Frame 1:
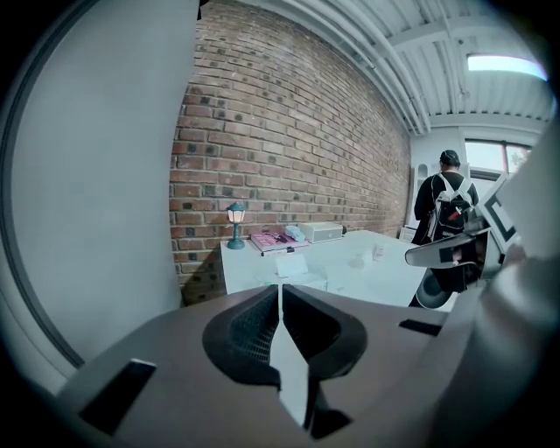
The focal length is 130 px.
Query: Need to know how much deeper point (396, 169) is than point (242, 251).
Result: Approximately 90.6 cm.
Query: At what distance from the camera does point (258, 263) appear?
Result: Approximately 41.5 cm.
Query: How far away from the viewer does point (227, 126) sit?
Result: Approximately 48.7 cm.
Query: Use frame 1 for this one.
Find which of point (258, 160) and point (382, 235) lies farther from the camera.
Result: Point (382, 235).
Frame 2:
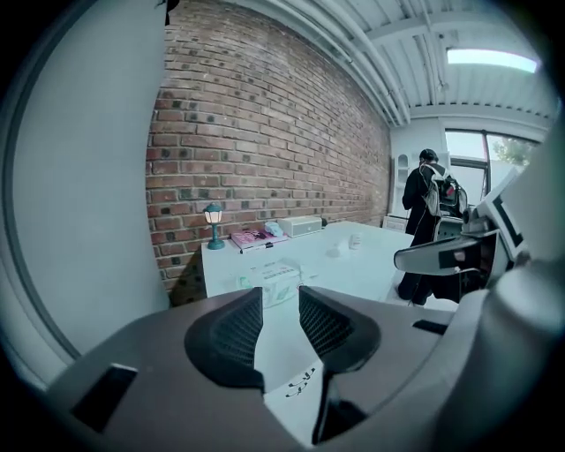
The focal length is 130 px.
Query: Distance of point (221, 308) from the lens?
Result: Approximately 7.1 cm.
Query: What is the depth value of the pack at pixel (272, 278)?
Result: Approximately 27.7 cm.
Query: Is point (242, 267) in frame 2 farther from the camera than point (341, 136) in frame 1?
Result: No.
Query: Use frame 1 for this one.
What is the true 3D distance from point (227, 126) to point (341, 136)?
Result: Approximately 76.8 cm.
